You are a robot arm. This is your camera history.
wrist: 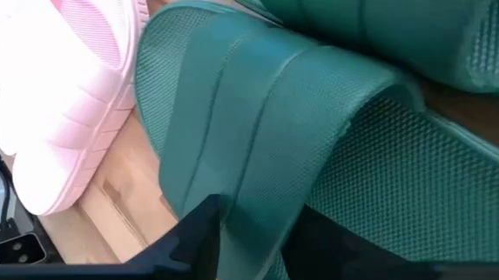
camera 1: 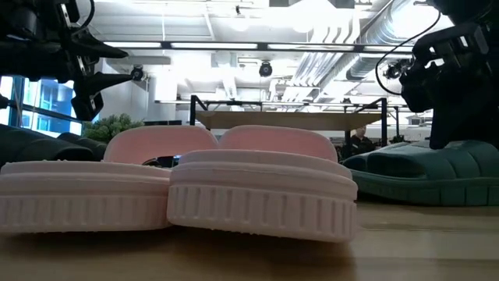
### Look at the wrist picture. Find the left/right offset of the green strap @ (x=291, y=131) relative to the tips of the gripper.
8 millimetres right

